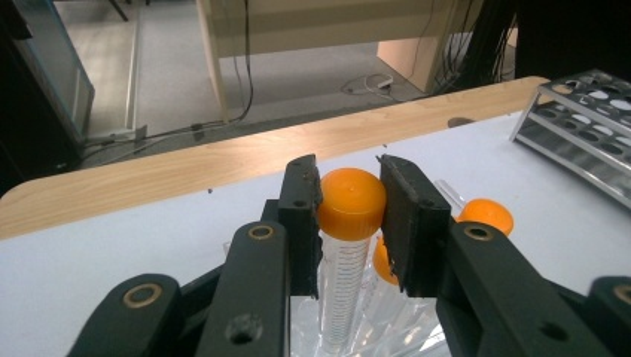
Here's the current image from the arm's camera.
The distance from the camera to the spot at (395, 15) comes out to 59in.
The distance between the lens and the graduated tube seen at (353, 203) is 4in.
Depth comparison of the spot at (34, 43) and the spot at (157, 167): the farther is the spot at (34, 43).
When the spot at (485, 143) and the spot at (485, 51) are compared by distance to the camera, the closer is the spot at (485, 143).
